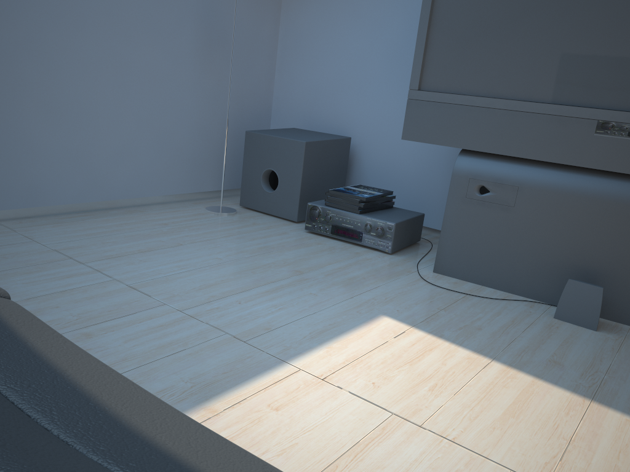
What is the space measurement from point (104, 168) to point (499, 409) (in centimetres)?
201

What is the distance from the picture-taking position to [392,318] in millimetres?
1660

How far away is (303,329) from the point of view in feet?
4.97

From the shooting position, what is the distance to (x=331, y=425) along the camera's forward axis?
108cm

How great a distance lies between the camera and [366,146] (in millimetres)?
2952

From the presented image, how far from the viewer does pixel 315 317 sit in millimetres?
1602

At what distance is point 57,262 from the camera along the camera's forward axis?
5.92ft

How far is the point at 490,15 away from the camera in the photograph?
1.97 metres

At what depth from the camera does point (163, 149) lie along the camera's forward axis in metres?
2.74

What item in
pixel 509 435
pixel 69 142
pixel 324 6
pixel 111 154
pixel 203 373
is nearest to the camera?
pixel 509 435

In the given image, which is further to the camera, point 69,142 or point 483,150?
point 69,142

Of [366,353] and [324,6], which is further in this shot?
[324,6]

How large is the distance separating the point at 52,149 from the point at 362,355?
1656 mm

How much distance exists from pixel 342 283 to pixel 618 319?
3.09ft

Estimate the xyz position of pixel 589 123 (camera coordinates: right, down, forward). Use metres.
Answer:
(0.93, -0.38, 1.85)

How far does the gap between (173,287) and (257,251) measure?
539mm

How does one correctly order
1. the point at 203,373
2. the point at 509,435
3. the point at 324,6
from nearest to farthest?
the point at 509,435 < the point at 203,373 < the point at 324,6

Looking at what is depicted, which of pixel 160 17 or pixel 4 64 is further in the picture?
pixel 160 17

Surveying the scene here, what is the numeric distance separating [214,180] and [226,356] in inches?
74.5

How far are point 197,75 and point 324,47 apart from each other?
2.38ft

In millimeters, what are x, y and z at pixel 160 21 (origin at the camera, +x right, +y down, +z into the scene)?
(-722, -1007, 2555)

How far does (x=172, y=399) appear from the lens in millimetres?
1108

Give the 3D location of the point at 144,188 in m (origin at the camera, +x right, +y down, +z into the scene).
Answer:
(-0.84, -0.24, 2.71)
